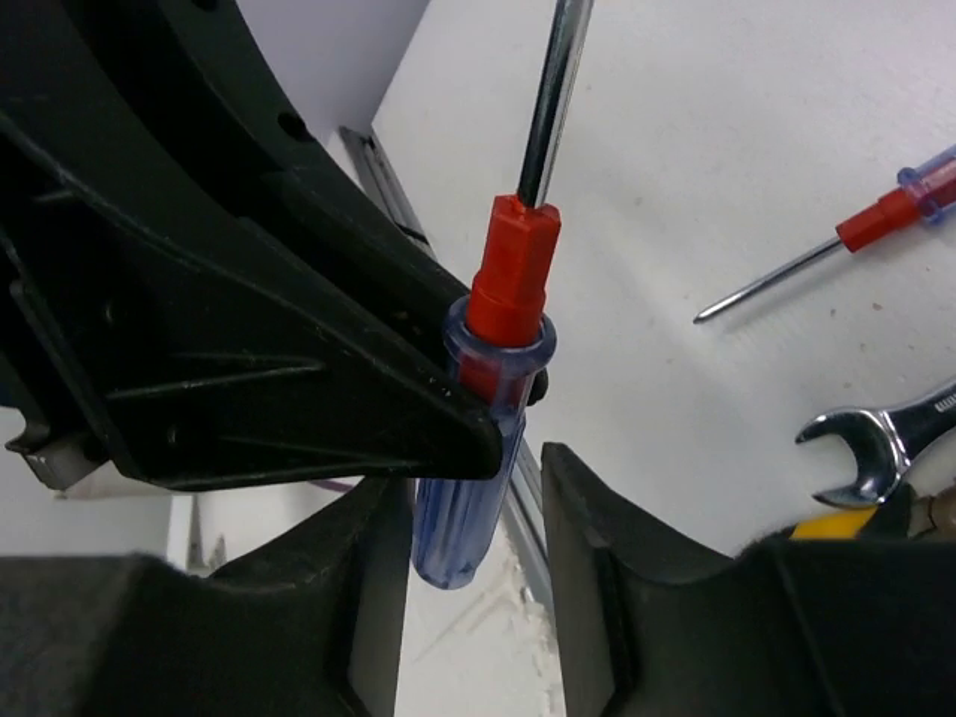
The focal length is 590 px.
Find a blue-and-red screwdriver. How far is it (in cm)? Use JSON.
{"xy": [499, 332], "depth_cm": 11.0}
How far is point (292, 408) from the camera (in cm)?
12.0
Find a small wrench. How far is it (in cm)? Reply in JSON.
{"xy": [888, 439], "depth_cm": 20.9}
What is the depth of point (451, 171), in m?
0.47
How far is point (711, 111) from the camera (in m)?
0.29
